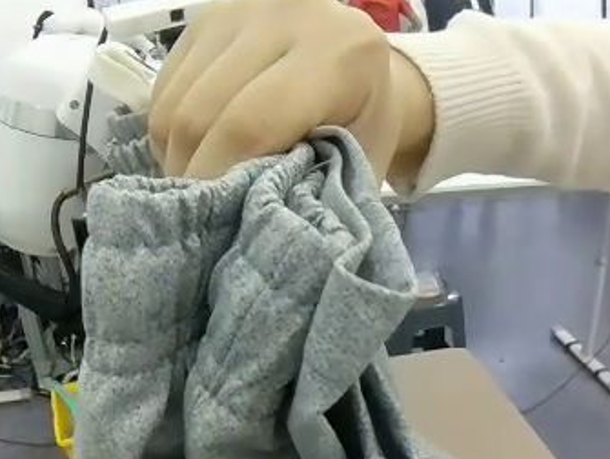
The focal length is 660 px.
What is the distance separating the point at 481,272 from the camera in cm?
334.1

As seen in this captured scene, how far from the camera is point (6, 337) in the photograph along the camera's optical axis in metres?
2.65

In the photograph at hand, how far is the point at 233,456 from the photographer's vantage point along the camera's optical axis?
0.377 ft

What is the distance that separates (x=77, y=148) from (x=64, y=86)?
1.74 inches

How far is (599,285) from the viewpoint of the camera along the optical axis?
233.5 cm

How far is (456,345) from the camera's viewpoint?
2.23 meters

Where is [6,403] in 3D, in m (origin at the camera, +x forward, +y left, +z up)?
(2.400, 1.200, -0.676)

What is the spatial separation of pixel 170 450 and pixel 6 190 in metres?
0.40

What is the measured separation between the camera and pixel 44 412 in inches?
92.33

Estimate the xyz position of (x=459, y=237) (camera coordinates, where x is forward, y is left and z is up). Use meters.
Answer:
(3.781, -0.899, -0.034)

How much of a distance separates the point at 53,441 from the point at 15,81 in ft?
6.74

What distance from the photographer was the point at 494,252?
3563 millimetres

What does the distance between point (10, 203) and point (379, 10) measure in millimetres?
3770

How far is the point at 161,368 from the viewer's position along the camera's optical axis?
5.15 inches

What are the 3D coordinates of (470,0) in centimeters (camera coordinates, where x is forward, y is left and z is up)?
(439.8, -116.9, 162.8)

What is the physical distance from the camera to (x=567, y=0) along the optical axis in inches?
210.31
